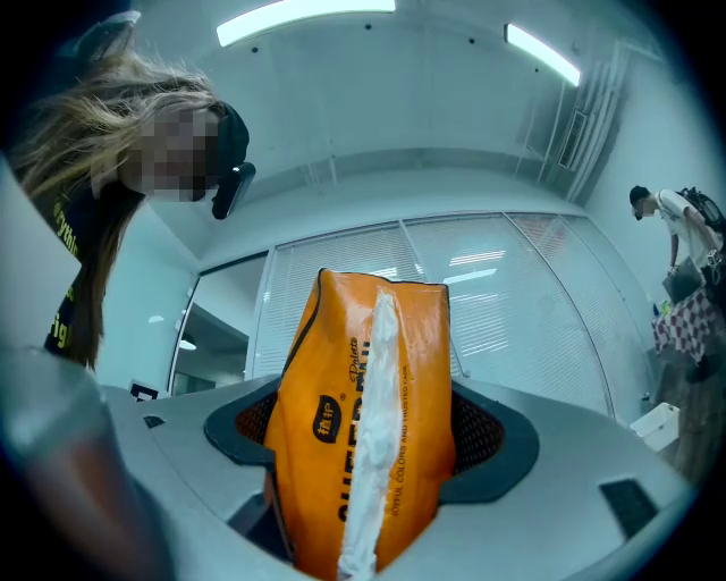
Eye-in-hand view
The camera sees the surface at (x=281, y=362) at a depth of 82.8 cm.
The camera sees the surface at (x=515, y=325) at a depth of 79.2 cm.
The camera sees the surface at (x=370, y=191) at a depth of 165.0 cm.
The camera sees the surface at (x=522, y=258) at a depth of 103.2 cm.
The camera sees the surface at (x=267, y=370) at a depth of 79.9 cm.
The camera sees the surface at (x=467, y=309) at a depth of 89.4 cm.
